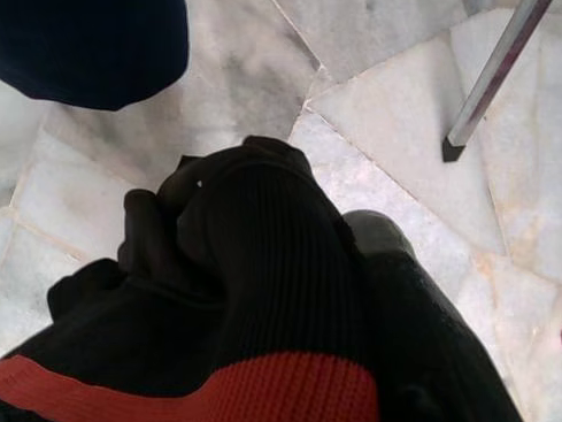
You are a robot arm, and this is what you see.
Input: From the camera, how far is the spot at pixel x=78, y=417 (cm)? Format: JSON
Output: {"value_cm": 7.9}
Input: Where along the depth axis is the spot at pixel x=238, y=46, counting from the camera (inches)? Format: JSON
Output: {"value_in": 25.5}
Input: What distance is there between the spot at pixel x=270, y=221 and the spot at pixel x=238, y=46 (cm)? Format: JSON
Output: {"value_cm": 62.1}
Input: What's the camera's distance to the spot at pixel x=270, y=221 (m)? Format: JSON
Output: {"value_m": 0.073}
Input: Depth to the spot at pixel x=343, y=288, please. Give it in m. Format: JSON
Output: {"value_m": 0.064}
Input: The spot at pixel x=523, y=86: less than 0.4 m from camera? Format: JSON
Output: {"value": false}
